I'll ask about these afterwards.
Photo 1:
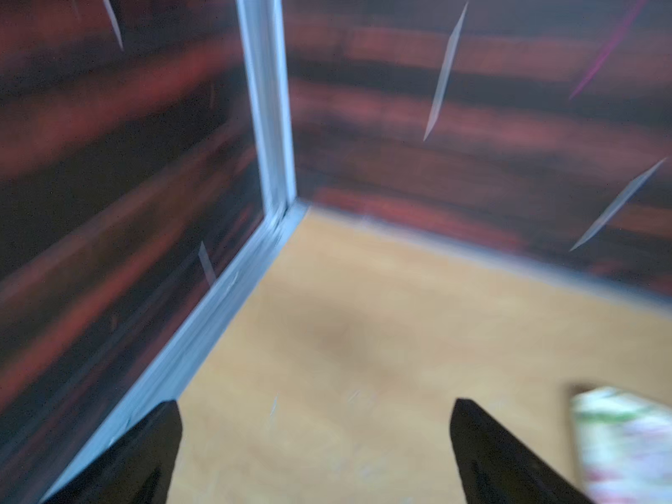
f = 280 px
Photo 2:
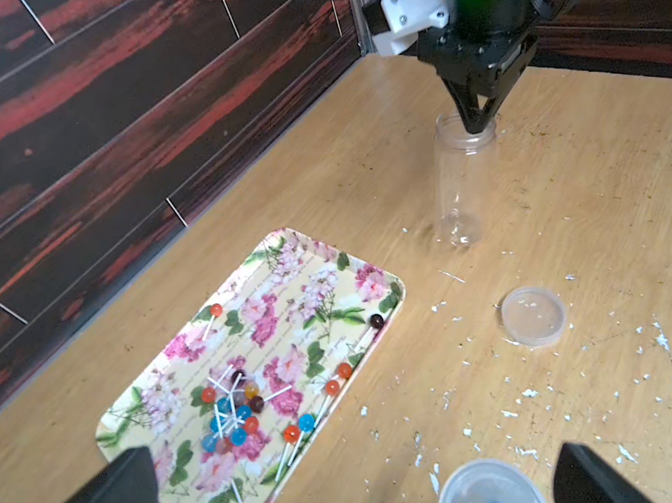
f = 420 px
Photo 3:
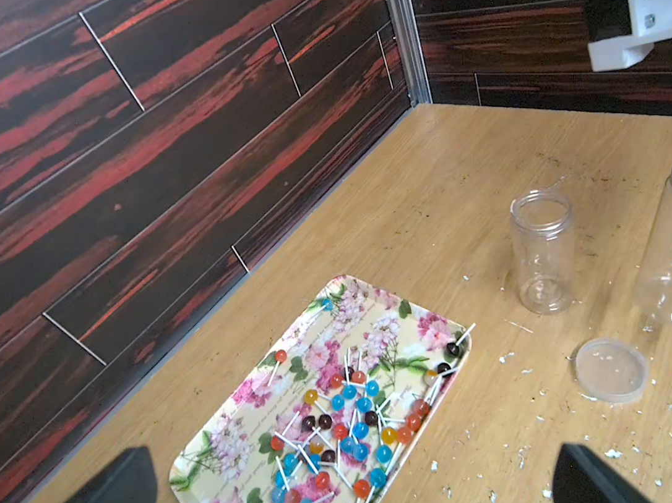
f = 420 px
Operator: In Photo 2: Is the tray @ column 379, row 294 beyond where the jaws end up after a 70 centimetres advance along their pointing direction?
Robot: No.
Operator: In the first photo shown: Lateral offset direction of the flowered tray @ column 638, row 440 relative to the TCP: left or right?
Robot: right
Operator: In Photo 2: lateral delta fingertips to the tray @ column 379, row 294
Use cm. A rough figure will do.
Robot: 4 to the right
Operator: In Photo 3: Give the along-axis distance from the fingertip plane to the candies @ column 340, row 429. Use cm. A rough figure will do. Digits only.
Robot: 22
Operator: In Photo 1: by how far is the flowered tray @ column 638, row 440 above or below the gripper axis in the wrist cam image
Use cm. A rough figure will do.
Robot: 18 down
